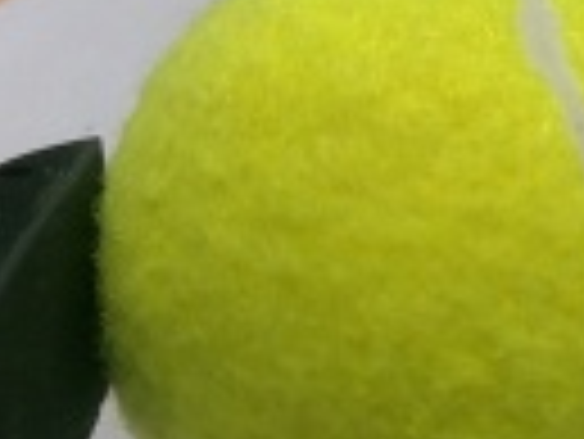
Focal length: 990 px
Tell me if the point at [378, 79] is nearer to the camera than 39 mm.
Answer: No
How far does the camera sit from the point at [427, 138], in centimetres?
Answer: 7.8 cm
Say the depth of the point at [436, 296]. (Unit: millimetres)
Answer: 77 mm
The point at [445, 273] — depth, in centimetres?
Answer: 7.7 cm
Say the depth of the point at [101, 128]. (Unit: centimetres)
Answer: 36.4 cm
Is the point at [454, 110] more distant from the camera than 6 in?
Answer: No
